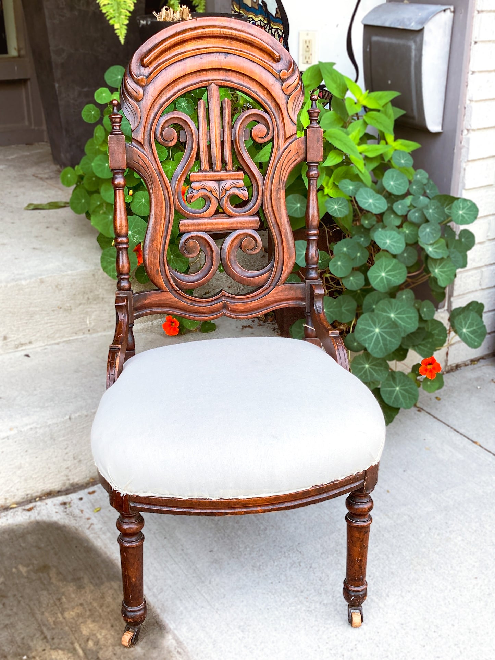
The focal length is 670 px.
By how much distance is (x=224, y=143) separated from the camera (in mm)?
1441

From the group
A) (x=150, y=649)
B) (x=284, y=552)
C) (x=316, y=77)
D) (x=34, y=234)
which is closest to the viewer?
(x=150, y=649)

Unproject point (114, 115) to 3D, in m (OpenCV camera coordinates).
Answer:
(-0.26, -0.42, 1.31)

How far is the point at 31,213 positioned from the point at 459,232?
1.51m

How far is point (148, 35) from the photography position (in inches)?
98.0

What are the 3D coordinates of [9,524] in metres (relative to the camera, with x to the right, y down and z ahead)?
(-0.58, 0.47, 1.63)

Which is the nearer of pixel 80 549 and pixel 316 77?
pixel 80 549

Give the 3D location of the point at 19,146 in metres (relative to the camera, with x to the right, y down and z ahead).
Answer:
(-1.25, -1.00, 3.67)

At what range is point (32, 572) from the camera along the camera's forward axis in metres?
1.49

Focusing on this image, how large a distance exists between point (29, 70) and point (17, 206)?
1.55 metres

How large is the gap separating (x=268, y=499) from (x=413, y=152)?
1473 mm

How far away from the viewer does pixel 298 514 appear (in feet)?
5.55

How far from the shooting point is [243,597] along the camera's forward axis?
1428 millimetres

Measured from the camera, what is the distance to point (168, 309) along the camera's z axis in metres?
1.47

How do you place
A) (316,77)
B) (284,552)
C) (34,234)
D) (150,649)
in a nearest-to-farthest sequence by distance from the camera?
(150,649), (284,552), (316,77), (34,234)

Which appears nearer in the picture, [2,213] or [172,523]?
[172,523]

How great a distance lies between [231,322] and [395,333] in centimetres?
65

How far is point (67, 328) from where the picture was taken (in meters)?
2.06

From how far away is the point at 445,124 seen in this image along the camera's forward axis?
207 cm

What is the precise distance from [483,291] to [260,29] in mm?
1359

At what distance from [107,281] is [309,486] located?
1.16 m

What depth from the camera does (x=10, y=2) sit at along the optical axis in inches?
144

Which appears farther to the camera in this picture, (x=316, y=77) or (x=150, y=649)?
(x=316, y=77)
